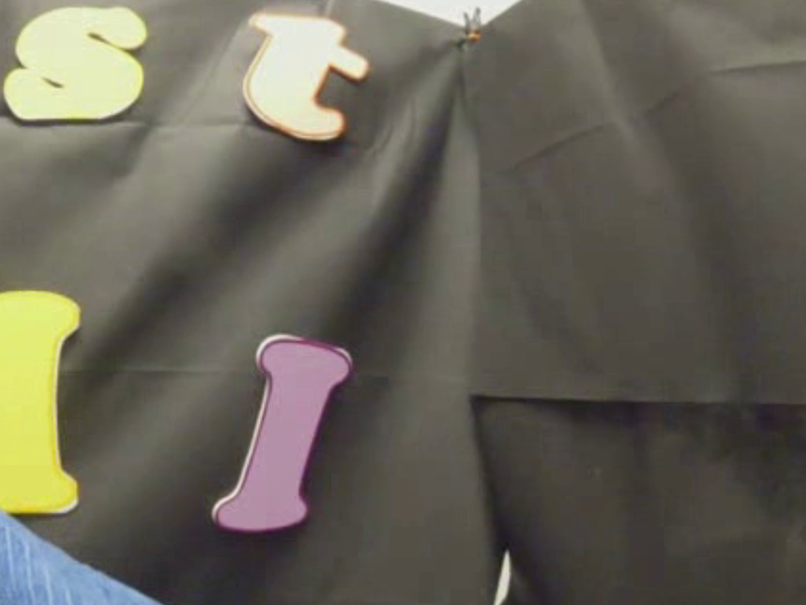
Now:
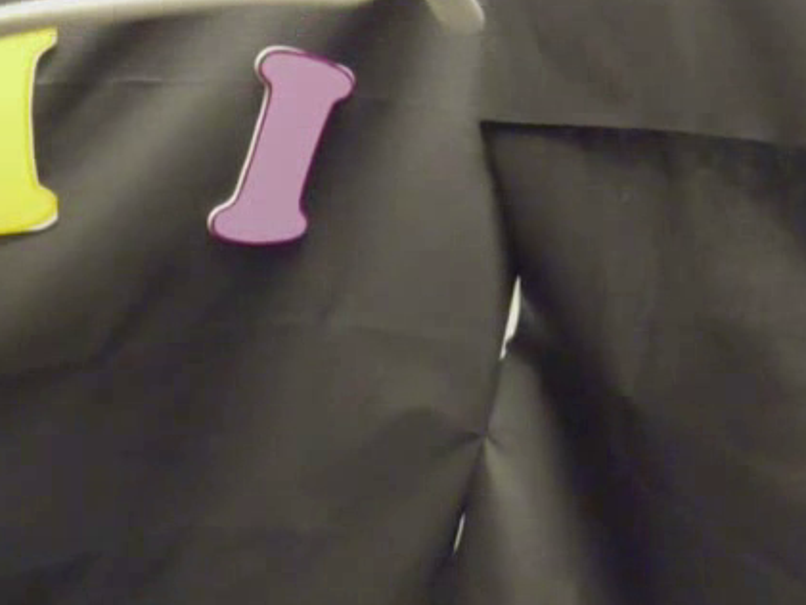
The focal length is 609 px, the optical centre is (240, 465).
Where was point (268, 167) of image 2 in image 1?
[269, 459]
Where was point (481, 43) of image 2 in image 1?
[473, 305]
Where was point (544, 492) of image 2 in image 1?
out of view
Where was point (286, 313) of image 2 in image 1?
[288, 589]
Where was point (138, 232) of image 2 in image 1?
[149, 520]
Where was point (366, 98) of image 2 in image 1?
[364, 377]
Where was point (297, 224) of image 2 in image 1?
[297, 511]
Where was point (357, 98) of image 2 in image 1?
[355, 379]
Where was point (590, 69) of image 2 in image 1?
[570, 332]
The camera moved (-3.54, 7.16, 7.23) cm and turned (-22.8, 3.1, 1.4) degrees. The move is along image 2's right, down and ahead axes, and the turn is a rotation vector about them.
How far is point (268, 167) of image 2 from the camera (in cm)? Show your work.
In image 1: (269, 459)
Lens distortion: too large to triangulate
Estimated depth: about 55.4 cm
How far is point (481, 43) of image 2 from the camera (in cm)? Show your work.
In image 1: (473, 305)
Lens distortion: too large to triangulate
Estimated depth: about 55.6 cm
